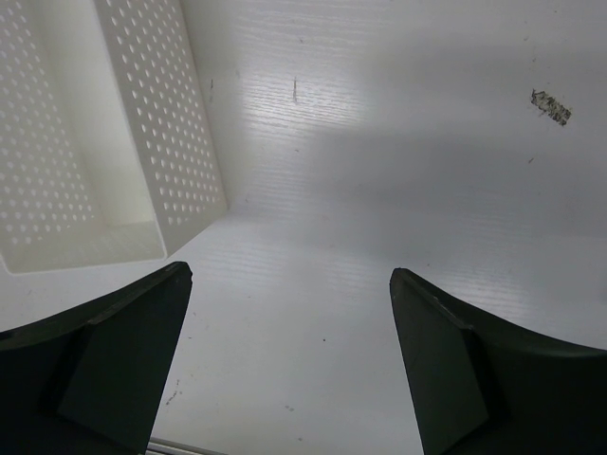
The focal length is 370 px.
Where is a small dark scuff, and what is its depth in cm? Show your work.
Position in the image: (542, 100)
Endpoints: (532, 93), (568, 119)
Span in the image = √((568 - 532)² + (119 - 93)²) = 44 px
True span ≈ 3.0 cm
Depth = focal length × true span / span in the image = 370 × 3.0 / 44 = 25.2 cm
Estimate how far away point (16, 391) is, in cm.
6.1
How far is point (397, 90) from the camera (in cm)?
25.9
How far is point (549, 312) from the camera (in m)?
0.292
